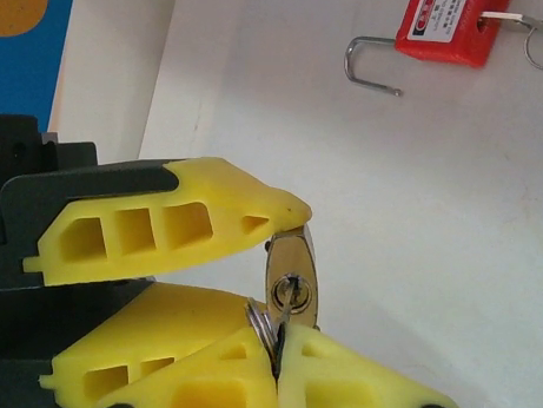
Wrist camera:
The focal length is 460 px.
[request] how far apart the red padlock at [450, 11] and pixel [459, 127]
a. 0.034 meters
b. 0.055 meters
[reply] b
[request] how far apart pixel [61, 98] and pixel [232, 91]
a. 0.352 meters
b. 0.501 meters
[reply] a
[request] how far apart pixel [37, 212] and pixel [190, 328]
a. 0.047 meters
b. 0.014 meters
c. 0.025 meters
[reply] a
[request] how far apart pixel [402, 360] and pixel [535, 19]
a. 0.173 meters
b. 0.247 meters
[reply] a
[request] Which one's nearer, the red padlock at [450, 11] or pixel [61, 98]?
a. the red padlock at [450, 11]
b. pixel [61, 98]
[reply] a
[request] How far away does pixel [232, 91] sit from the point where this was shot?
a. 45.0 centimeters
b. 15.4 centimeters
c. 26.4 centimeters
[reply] a
